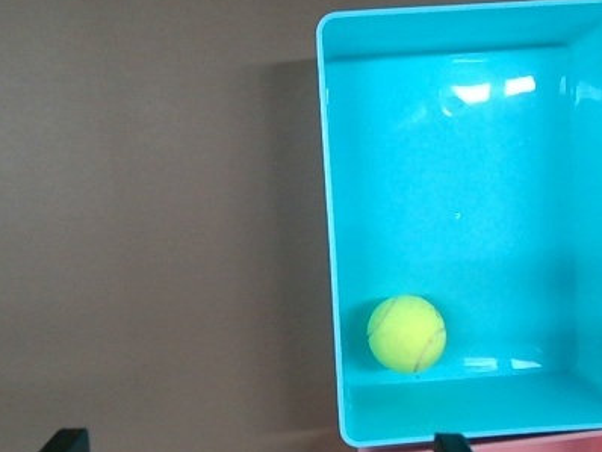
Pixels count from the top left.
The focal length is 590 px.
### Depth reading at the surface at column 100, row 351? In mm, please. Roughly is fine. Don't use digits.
Five hundred twenty-eight millimetres

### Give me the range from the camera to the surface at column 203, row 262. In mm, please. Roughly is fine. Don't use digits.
Five hundred twenty-three millimetres

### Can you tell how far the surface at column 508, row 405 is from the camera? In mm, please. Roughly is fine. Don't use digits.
Four hundred eighty millimetres

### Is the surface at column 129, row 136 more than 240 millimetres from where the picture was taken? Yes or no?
Yes

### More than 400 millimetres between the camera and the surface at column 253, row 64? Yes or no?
Yes

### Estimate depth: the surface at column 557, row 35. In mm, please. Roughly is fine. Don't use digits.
Four hundred eighty-four millimetres

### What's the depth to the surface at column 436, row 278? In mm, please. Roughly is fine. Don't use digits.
Five hundred twenty-nine millimetres

